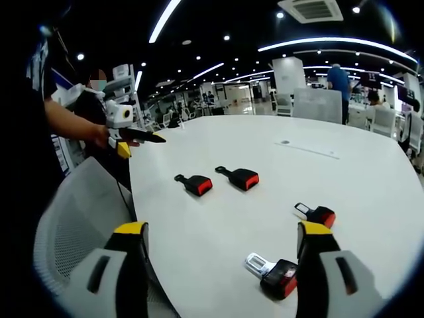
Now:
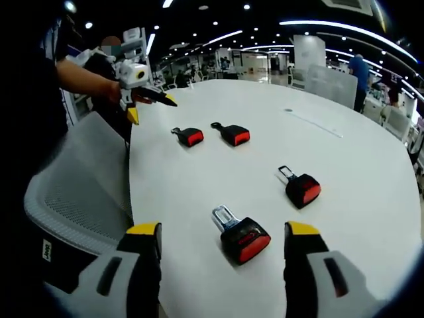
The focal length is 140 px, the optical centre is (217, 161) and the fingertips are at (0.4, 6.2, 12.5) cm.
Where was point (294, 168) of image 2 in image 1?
[308, 203]
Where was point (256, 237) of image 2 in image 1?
[294, 274]
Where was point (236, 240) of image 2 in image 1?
[277, 282]
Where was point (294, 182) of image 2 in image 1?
[312, 216]
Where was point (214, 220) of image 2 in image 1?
[248, 268]
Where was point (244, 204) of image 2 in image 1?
[270, 248]
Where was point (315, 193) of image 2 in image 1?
[331, 221]
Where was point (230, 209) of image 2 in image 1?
[261, 255]
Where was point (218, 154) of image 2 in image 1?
[231, 201]
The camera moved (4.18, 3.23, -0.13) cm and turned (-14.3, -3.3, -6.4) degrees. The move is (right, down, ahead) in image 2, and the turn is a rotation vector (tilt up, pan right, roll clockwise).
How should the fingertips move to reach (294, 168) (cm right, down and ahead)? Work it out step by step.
Match in image 1: (308, 203)
Lens distortion: too large to triangulate
Depth ≈ 24.8 cm
Right of the camera ≈ 15.4 cm
Down from the camera ≈ 1.3 cm
Offset = (right, down, depth) - fingertips = (15.4, 1.3, 24.8) - (0.4, 6.2, 12.5) = (15.0, -4.9, 12.3) cm
If I closed now, would that point be between the fingertips? no
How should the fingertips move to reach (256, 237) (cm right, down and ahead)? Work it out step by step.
Match in image 1: (294, 274)
Lens distortion: too large to triangulate
Depth ≈ 13.2 cm
Right of the camera ≈ 4.3 cm
Down from the camera ≈ 8.2 cm
Offset = (right, down, depth) - fingertips = (4.3, 8.2, 13.2) - (0.4, 6.2, 12.5) = (3.9, 2.0, 0.7) cm
If I closed now, would that point be between the fingertips? no
